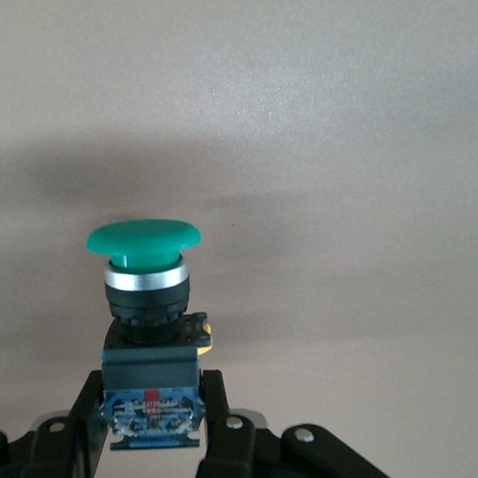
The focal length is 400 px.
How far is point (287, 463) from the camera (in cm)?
10.4
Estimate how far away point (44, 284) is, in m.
0.201
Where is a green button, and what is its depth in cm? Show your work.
Pixel: (141, 245)
Edge pixels: (87, 246), (194, 246)
Apparent size = 194 − 87 = 107 px
True size ≈ 3.7 cm
Depth = focal length × true size / apparent size = 400 × 3.7 / 107 = 13.8 cm
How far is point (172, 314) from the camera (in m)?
0.138
